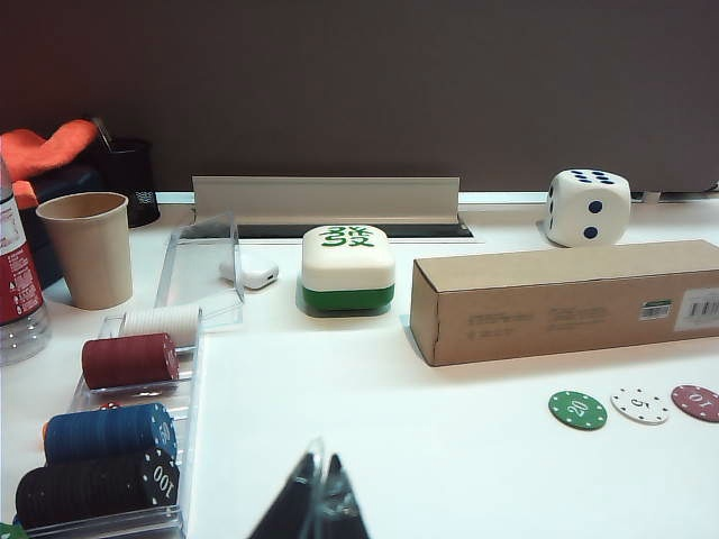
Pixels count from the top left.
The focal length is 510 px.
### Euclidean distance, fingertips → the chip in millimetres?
314

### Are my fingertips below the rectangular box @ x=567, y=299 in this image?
yes

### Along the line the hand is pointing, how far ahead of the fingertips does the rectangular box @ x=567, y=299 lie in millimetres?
281

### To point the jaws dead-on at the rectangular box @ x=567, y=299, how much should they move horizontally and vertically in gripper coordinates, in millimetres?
right 164 / down 137

